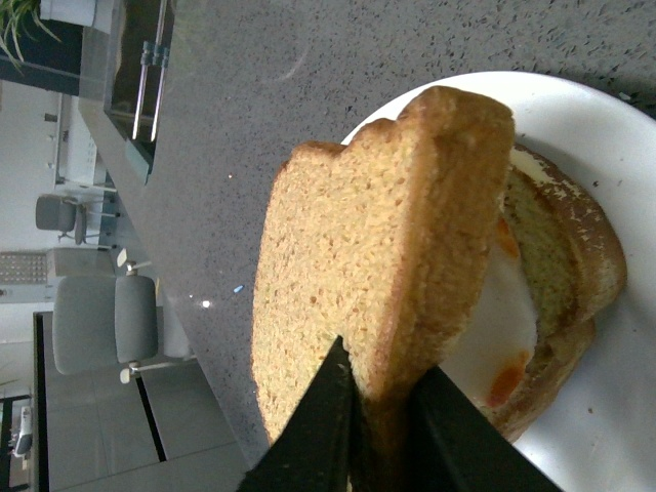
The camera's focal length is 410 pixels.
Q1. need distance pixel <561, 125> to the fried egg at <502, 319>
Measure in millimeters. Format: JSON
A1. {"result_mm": 63}

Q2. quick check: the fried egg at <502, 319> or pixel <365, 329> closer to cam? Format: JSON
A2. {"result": "pixel <365, 329>"}

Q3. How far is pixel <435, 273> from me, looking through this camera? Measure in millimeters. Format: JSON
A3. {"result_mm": 70}

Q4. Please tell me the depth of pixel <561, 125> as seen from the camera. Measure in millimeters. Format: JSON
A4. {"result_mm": 125}

